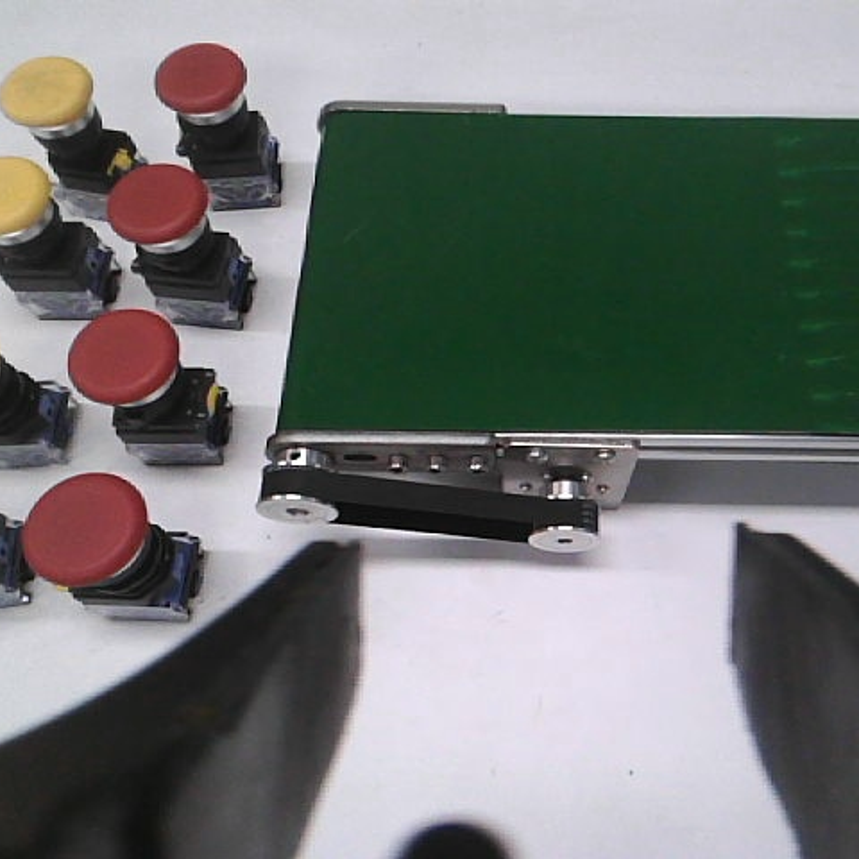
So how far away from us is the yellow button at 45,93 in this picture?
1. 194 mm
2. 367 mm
2
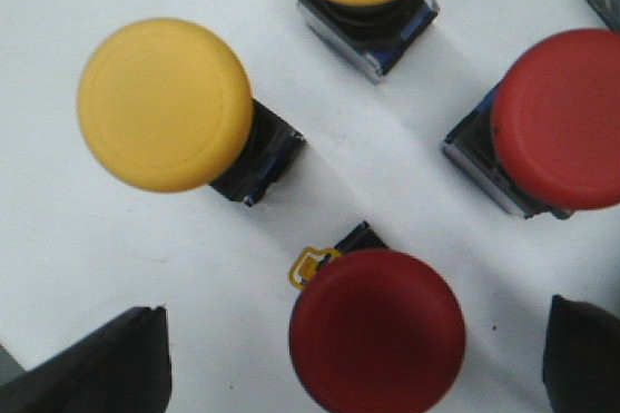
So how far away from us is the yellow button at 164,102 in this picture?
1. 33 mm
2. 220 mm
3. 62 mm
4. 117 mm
4
